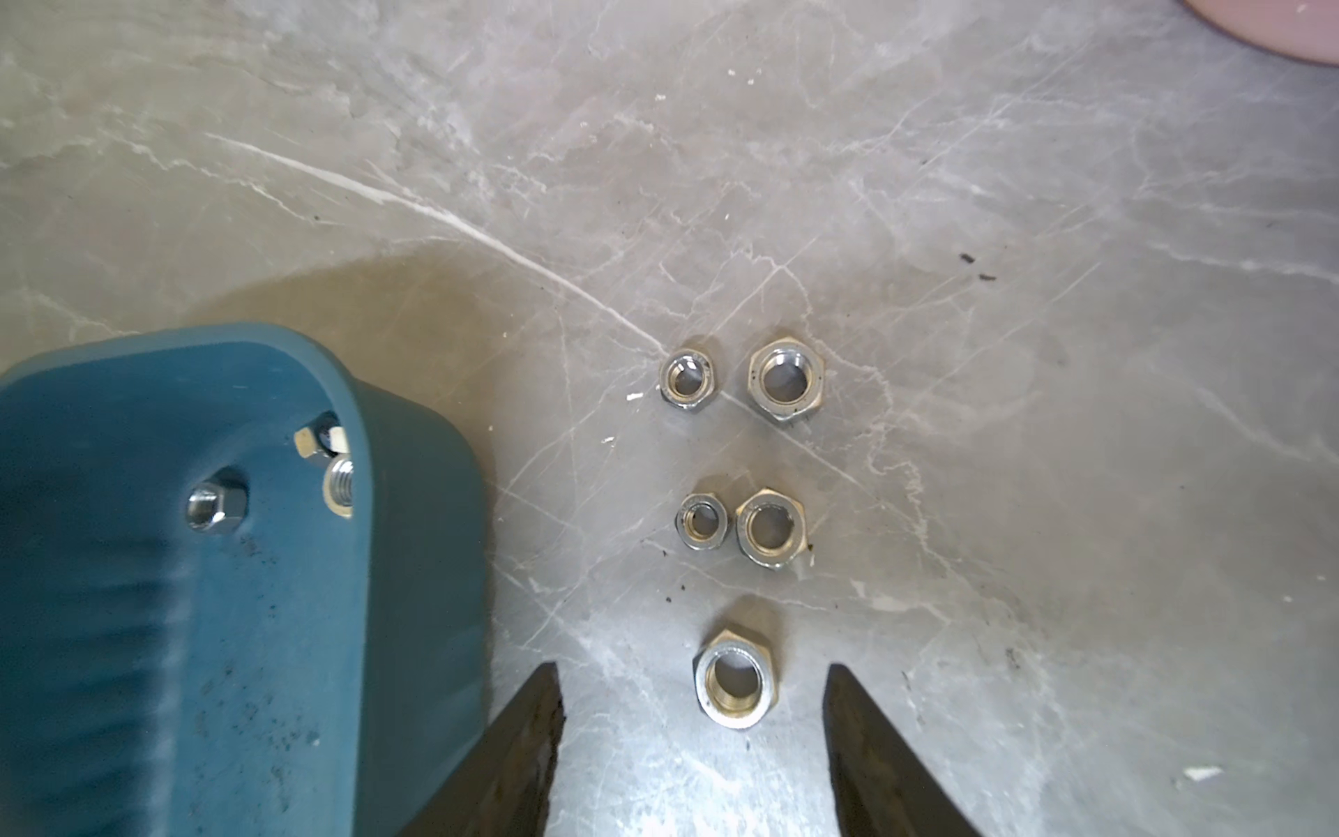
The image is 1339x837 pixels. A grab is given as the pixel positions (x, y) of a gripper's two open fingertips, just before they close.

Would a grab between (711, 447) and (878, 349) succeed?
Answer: Yes

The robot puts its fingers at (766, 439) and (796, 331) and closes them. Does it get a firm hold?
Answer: Yes

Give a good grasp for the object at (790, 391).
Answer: [[717, 381], [855, 389]]

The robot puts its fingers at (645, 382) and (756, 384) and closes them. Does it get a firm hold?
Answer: No

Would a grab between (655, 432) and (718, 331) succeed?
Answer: Yes

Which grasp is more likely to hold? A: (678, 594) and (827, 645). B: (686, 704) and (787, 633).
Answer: B

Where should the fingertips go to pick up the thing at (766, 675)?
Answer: [[665, 641], [814, 701]]

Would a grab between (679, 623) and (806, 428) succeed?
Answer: No

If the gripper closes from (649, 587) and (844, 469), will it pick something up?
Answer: Yes

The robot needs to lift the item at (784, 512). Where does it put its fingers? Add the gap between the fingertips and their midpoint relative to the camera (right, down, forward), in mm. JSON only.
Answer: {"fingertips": [[746, 462], [761, 598]], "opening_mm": 41, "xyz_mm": [23, 33, 154]}

